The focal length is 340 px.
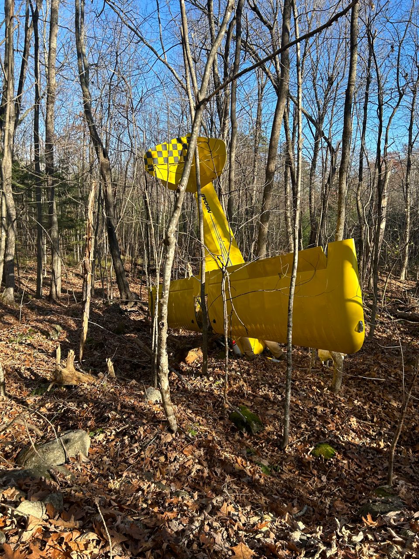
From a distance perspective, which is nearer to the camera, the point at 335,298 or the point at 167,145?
the point at 335,298

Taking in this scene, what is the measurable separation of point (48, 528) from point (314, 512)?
2795 mm

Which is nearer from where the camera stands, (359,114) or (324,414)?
(324,414)

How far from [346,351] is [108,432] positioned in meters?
3.53

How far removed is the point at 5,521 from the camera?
8.84 ft

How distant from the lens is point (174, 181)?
7184 millimetres

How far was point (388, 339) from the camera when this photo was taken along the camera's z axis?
337 inches

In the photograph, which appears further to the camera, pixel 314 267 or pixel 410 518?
pixel 314 267

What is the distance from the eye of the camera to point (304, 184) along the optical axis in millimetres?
15984

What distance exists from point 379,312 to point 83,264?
842 centimetres

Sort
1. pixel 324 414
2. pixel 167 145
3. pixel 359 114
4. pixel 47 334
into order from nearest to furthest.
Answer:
pixel 324 414 < pixel 167 145 < pixel 47 334 < pixel 359 114

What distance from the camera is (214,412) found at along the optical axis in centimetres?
563

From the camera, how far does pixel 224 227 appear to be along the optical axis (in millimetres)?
7922

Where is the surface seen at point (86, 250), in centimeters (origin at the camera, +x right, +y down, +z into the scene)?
(-250, -59, 693)

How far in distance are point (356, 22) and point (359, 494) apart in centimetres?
706

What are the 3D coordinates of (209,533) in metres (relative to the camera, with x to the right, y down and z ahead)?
(0.00, 2.38, 3.21)

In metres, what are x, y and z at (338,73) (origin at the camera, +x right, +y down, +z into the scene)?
(5.23, -8.34, 13.84)

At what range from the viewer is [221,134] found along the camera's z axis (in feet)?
24.9

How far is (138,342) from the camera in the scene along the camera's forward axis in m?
8.23

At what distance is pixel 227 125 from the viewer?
8.55 metres

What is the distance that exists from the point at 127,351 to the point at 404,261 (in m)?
14.5

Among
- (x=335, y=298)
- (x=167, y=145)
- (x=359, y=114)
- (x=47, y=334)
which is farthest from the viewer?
(x=359, y=114)

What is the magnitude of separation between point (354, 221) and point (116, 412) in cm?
1692
